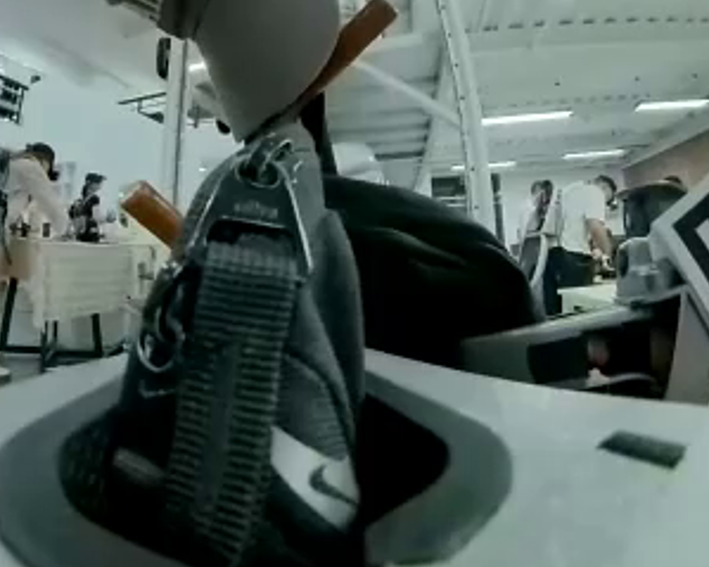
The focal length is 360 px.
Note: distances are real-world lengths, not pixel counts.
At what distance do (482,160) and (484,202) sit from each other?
0.224 feet

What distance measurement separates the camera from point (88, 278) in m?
1.615

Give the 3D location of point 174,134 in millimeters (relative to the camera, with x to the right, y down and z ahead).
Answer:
(-354, -292, 609)

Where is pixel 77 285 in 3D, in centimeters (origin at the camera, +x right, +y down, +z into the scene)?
(-139.5, 9.7, 151.9)

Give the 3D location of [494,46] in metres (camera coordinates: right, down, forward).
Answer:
(1.393, -1.988, 2.819)

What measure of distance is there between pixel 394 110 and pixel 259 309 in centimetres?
102.1

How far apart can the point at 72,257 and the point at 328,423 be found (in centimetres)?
197.5

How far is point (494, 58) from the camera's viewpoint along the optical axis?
3104 millimetres

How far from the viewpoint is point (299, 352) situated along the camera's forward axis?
81 mm

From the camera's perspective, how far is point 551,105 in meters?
4.341

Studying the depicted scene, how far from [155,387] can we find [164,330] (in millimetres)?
13

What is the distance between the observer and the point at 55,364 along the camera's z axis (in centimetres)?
159.2

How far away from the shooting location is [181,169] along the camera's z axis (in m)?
0.636

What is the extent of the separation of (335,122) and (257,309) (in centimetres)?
106.2

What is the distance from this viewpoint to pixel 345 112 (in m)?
0.954

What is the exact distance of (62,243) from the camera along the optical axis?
1.388m

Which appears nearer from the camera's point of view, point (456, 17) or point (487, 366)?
point (487, 366)

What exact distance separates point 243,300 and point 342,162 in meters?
0.641

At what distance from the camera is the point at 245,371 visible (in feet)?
0.237
